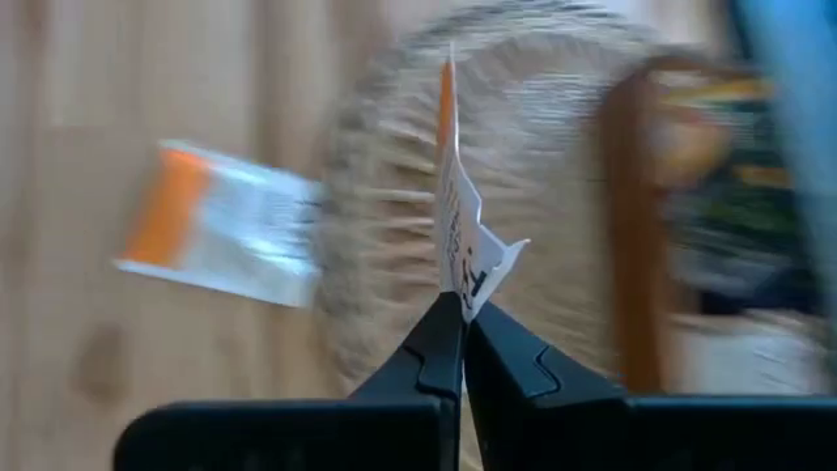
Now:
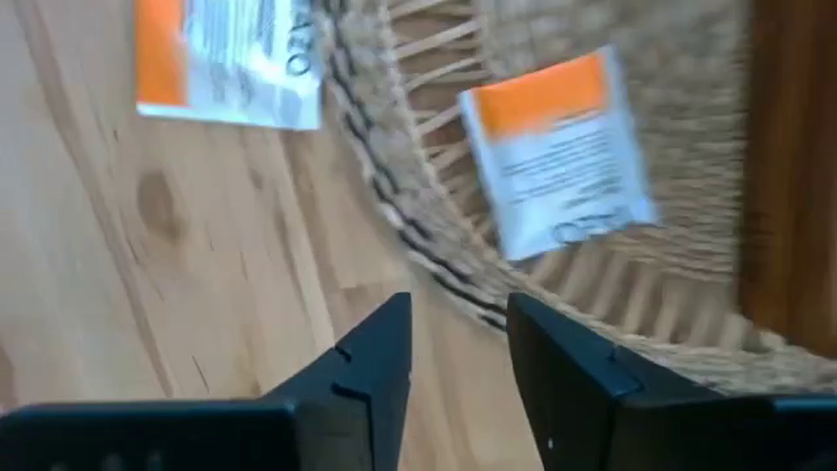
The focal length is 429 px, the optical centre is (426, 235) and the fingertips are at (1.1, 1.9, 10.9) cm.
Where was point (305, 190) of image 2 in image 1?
[272, 357]
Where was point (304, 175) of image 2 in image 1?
[273, 345]
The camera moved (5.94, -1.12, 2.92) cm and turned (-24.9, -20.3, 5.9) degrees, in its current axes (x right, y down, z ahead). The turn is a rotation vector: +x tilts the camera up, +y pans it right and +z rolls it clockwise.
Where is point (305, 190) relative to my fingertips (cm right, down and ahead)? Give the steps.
Same point in image 1: (272, 357)
Lens distortion: small
With the camera's turn undone = (272, 357) rotated by (24.9, 20.3, -5.9) degrees = (437, 170)
Disparity in x = 437 - 305 = 132 px
Pixels from centre = 437 - 426 = 11 px
Depth = (focal length · move right - pixels from centre · move ahead) / disparity = (429 · 5.94 - 11 · 2.92) / 132 = (2548.26 - 32.12) / 132 = 2516.14 / 132 = 19.1 cm
Right of the camera = (x - centre x) · depth / focal length = (305 - 426) · 19.1 / 429 = -5.4 cm
Down from the camera = (y - centre y) · depth / focal length = (190 - 235) · 19.1 / 429 = -2.0 cm
Offset = (right, down, depth) - fingertips = (-5.4, -2.0, 19.1) - (1.1, 1.9, 10.9) = (-6.5, -3.9, 8.2) cm
Would the fingertips close on that exact spot? no
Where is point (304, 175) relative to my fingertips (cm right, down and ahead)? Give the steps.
Same point in image 1: (273, 345)
Lens distortion: small
With the camera's turn undone = (273, 345) rotated by (24.9, 20.3, -5.9) degrees = (436, 159)
Disparity in x = 436 - 304 = 132 px
Pixels from centre = 436 - 426 = 10 px
Depth = (focal length · move right - pixels from centre · move ahead) / disparity = (429 · 5.94 - 10 · 2.92) / 132 = (2548.26 - 29.2) / 132 = 2519.06 / 132 = 19.1 cm
Right of the camera = (x - centre x) · depth / focal length = (304 - 426) · 19.1 / 429 = -5.4 cm
Down from the camera = (y - centre y) · depth / focal length = (175 - 235) · 19.1 / 429 = -2.7 cm
Offset = (right, down, depth) - fingertips = (-5.4, -2.7, 19.1) - (1.1, 1.9, 10.9) = (-6.5, -4.6, 8.2) cm
Would the fingertips close on that exact spot? no
